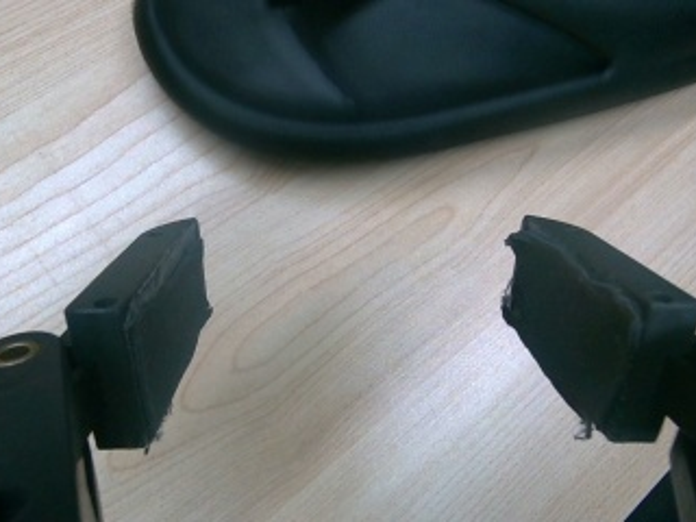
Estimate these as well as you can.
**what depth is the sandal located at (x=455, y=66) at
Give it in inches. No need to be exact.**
about 7 inches

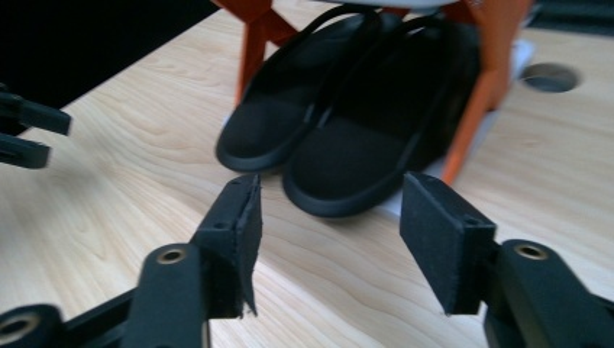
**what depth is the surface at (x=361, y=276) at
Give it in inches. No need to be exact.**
about 9 inches

